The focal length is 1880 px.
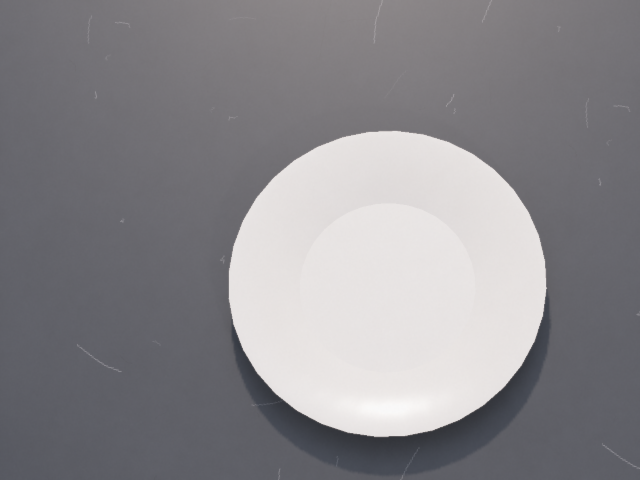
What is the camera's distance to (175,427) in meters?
0.889

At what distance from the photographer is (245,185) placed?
3.025 feet

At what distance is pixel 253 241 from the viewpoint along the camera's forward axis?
89.8 centimetres

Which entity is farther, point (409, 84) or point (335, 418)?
point (409, 84)

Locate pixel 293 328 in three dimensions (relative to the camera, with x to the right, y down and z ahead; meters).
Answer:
(-0.013, 0.042, 0.891)

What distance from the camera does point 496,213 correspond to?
896 mm

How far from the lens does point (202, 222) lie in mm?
918

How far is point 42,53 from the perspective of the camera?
0.950 meters

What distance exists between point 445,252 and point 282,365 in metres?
0.096

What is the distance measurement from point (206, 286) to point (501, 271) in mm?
142

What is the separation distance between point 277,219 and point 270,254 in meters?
0.018

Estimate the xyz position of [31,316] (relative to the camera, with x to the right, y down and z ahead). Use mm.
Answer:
(-140, 37, 909)

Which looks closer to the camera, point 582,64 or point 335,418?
point 335,418

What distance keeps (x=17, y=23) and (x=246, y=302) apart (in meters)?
0.195

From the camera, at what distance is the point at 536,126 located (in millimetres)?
921

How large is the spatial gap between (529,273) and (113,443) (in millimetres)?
212

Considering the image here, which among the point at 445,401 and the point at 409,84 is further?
the point at 409,84

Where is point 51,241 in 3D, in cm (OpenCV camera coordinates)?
(-13.1, 0.1, 92.0)

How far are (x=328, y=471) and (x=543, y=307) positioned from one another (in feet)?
0.414

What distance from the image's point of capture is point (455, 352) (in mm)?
884

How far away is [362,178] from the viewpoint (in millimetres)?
908
